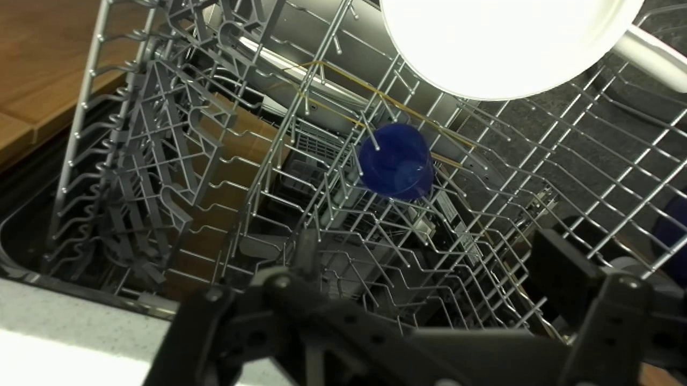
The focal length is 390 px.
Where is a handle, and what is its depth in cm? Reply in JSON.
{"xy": [647, 52], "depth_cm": 28.4}
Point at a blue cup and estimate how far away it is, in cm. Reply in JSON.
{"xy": [397, 168], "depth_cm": 40.8}
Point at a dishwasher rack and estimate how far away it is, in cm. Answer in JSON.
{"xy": [554, 161], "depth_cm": 50.3}
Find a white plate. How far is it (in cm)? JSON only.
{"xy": [495, 50], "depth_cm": 31.2}
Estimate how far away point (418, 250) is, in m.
0.565
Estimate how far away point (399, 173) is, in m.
0.409
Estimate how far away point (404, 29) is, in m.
0.320
